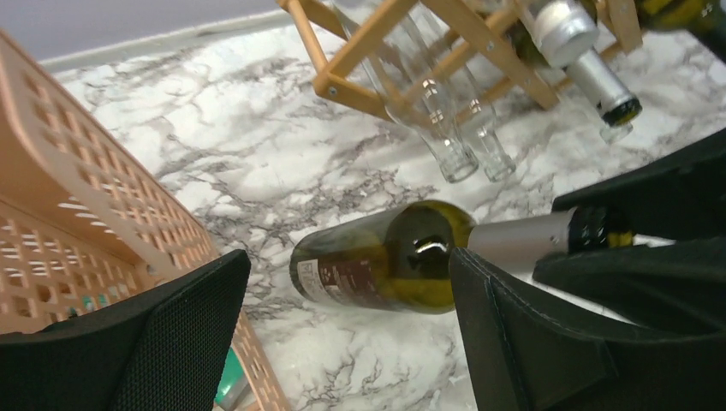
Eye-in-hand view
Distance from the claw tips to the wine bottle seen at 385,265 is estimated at 7.5 centimetres.
